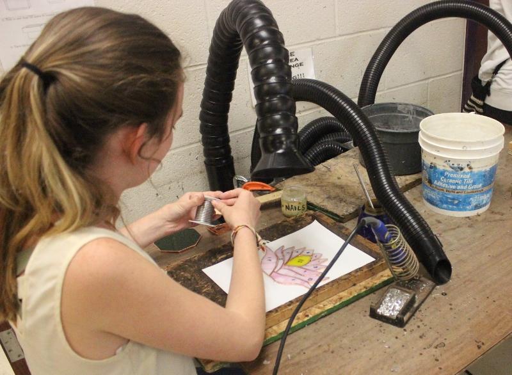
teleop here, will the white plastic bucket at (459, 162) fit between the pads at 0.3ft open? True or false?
False.
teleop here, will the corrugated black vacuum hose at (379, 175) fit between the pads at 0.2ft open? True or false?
True.
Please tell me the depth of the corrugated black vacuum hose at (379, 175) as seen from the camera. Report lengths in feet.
In this image, the depth of the corrugated black vacuum hose at (379, 175) is roughly 4.2ft.
